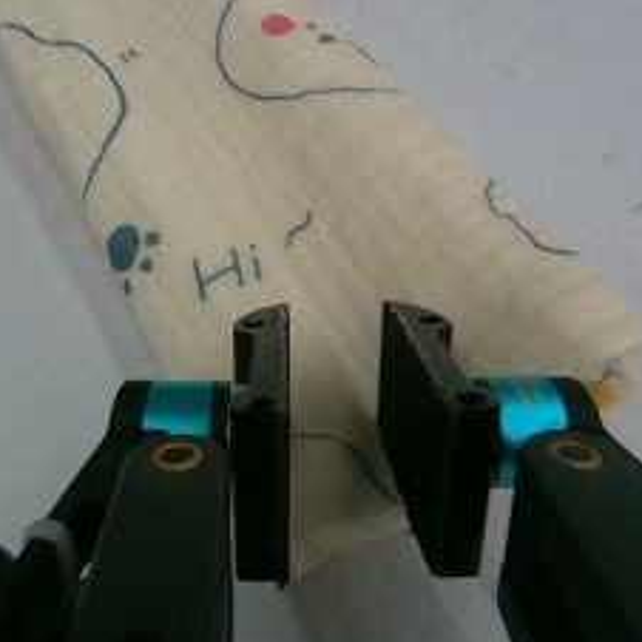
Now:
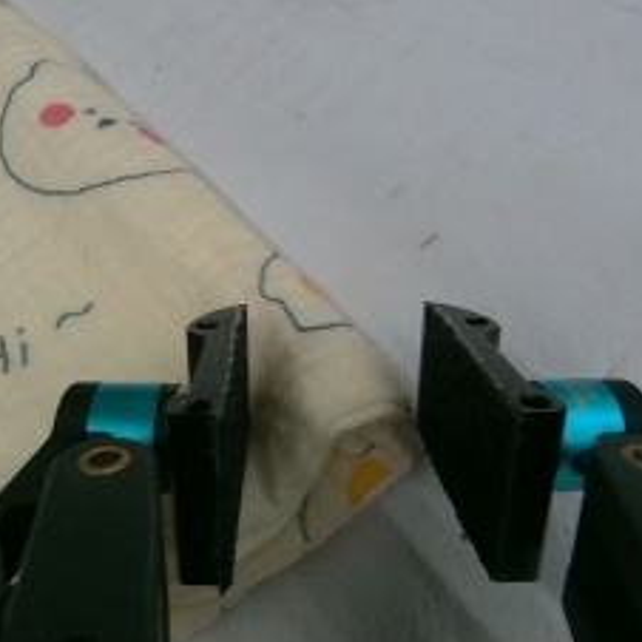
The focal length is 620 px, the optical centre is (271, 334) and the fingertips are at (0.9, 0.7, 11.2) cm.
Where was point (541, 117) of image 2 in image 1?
out of view
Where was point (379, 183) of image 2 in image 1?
[591, 147]
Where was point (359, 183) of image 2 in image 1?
[572, 143]
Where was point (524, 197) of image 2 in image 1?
out of view
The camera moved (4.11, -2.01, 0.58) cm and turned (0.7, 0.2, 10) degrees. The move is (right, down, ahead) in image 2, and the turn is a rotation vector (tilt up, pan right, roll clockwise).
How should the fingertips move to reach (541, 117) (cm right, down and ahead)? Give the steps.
Match in image 1: out of view, so can't triangulate
Estimated depth ≈ 13.3 cm
Right of the camera = (x - centre x) * depth / focal length = (541 - 271) * 13.3 / 620 = 5.8 cm
Down from the camera = (y - centre y) * depth / focal length = (117 - 334) * 13.3 / 620 = -4.7 cm
Offset = (right, down, depth) - fingertips = (5.8, -4.7, 13.3) - (0.9, 0.7, 11.2) = (4.9, -5.4, 2.1) cm
Between the fingers? no
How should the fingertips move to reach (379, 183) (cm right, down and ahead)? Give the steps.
Match in image 1: (591, 147)
Lens distortion: small
With the camera's turn undone = (591, 147) rotated by (-0.7, -0.2, -10) degrees = (551, 103)
Disparity in x = 551 - 379 = 172 px
Pixels from centre = 551 - 271 = 280 px
Depth = (focal length * move right - pixels from centre * move ahead) / disparity = (620 * 4.11 - 280 * 0.58) / 172 = (2548.2 - 162.4) / 172 = 2385.8 / 172 = 13.9 cm
Right of the camera = (x - centre x) * depth / focal length = (379 - 271) * 13.9 / 620 = 2.4 cm
Down from the camera = (y - centre y) * depth / focal length = (183 - 334) * 13.9 / 620 = -3.4 cm
Offset = (right, down, depth) - fingertips = (2.4, -3.4, 13.9) - (0.9, 0.7, 11.2) = (1.5, -4.1, 2.7) cm
Between the fingers? no
